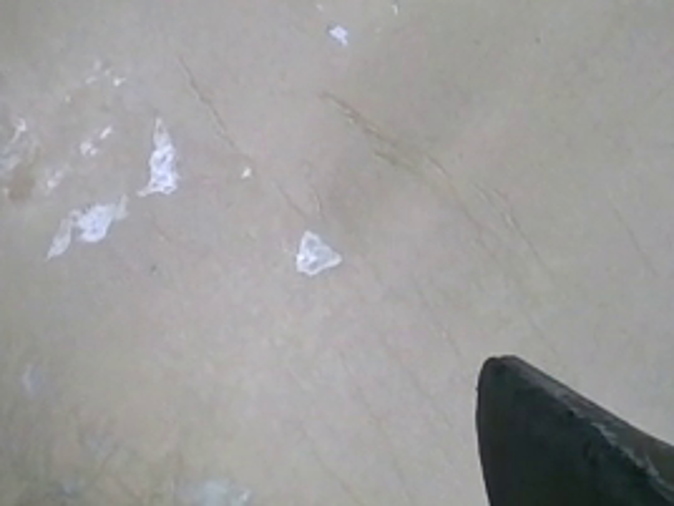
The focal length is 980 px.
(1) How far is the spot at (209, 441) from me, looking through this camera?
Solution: 0.398 metres.
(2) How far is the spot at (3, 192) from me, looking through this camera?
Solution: 0.397 metres.
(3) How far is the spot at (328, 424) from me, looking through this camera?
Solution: 0.391 metres.
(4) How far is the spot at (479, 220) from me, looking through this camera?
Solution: 0.375 metres.
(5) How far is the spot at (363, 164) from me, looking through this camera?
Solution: 0.378 metres.
